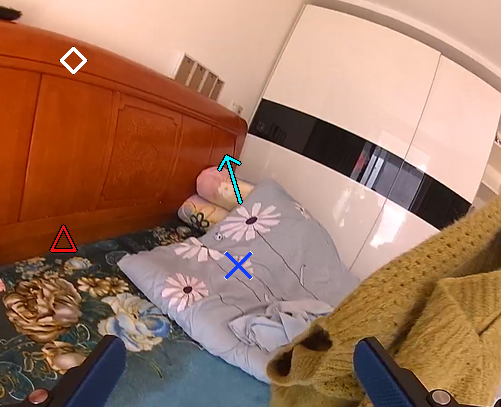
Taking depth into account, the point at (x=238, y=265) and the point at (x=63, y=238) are 24.0 inches apart.
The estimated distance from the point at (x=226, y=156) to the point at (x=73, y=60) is 42.4 inches.
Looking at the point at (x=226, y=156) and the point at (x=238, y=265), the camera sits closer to the point at (x=238, y=265).
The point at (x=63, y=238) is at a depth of 28.6 inches.
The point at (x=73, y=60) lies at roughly 22.4 inches from the camera.
